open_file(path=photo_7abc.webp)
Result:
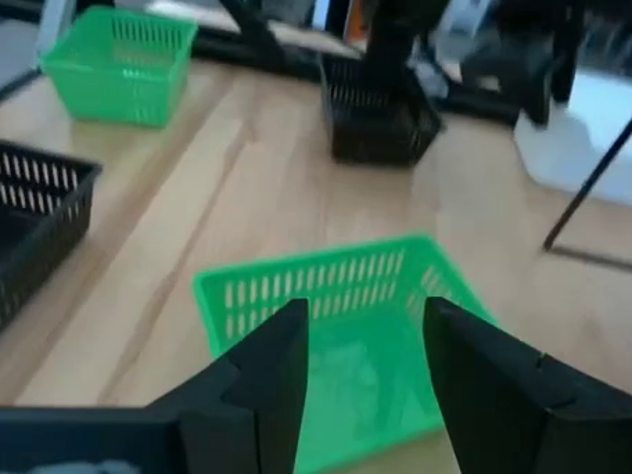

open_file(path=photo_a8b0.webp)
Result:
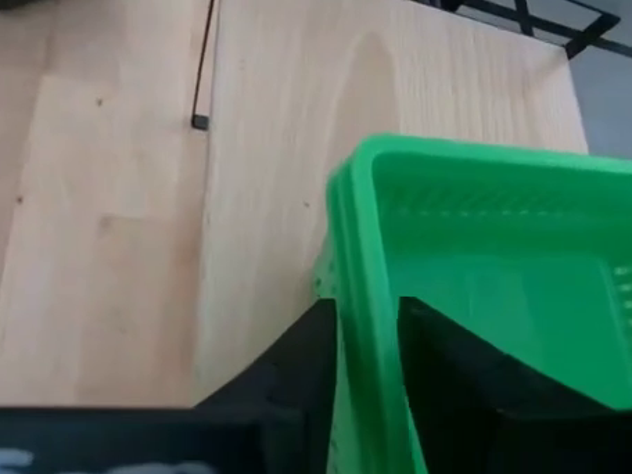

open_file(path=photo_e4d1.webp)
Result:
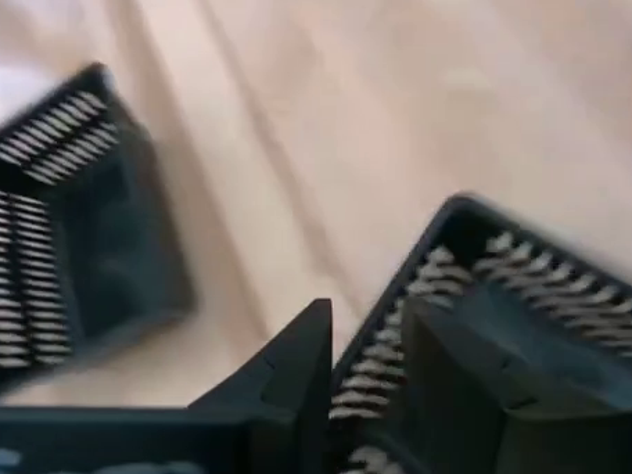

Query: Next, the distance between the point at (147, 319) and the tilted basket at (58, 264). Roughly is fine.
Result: ~11 cm
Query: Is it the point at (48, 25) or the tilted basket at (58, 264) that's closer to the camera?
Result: the tilted basket at (58, 264)
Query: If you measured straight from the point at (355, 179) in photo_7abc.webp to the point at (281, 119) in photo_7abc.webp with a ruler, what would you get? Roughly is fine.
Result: ~12 cm
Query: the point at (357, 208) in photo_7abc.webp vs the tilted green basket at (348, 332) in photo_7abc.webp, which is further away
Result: the point at (357, 208) in photo_7abc.webp
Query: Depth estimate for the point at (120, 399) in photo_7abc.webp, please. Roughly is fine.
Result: ~24 cm
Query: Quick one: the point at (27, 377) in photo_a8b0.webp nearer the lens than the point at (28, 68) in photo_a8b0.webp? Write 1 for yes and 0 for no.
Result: 1
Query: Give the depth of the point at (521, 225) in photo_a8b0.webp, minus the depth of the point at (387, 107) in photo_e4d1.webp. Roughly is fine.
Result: -9 cm
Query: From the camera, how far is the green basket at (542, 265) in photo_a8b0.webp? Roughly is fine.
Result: ~17 cm
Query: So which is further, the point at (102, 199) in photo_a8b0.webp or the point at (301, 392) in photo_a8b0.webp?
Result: the point at (102, 199) in photo_a8b0.webp
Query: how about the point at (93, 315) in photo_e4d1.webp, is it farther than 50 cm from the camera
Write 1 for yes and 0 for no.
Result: 0
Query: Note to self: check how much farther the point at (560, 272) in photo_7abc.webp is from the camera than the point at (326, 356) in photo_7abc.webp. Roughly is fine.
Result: ~9 cm
